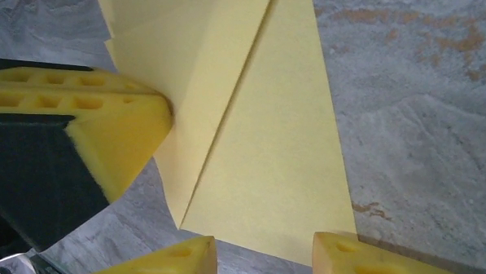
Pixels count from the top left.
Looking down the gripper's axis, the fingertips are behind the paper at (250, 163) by 2.8cm.
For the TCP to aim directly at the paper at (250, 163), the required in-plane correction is 0.5cm left and 1.3cm up.
